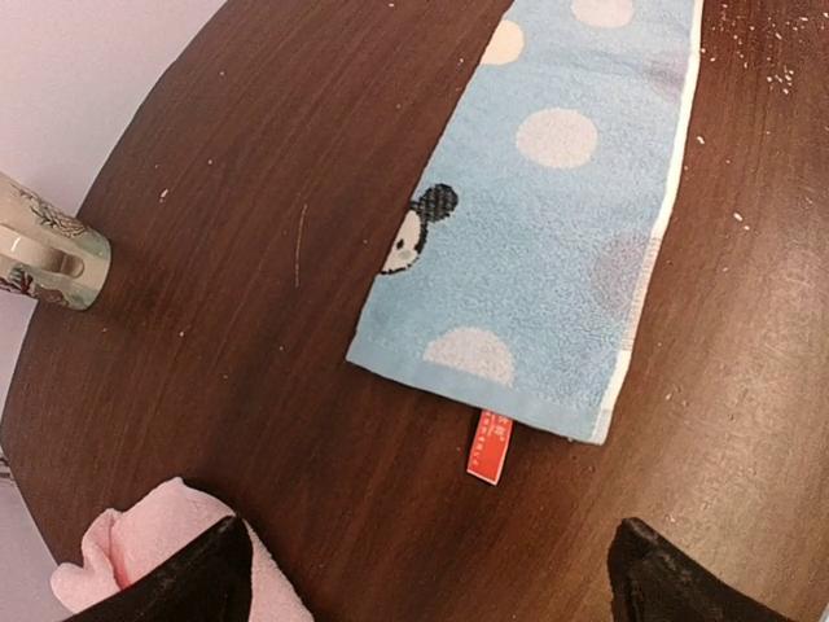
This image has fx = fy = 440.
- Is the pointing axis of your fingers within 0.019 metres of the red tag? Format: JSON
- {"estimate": false}
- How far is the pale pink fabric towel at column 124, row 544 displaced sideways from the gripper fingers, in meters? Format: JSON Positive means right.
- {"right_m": -0.199}
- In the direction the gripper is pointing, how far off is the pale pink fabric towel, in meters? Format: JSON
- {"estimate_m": 0.071}
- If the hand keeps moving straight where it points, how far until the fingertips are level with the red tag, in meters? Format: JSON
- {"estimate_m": 0.082}
